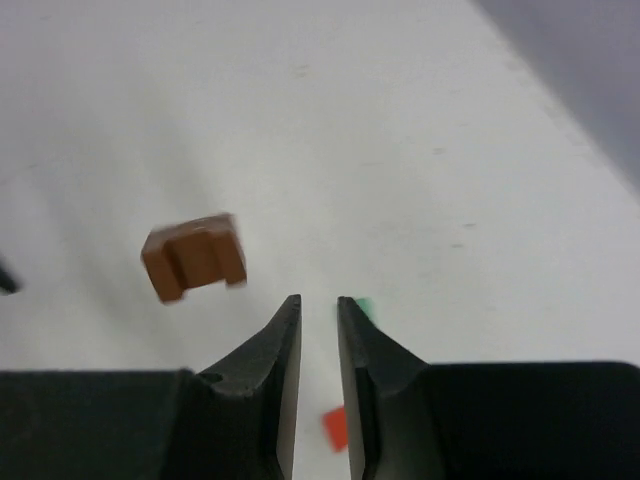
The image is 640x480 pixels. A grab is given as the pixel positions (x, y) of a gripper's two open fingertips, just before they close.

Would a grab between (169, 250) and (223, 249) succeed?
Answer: No

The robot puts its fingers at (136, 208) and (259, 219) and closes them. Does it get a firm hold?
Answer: No

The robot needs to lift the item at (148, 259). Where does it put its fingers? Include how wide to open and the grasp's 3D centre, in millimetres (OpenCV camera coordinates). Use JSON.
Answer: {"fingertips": [[132, 252], [260, 247]], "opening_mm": 82, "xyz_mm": [-85, 2, 256]}

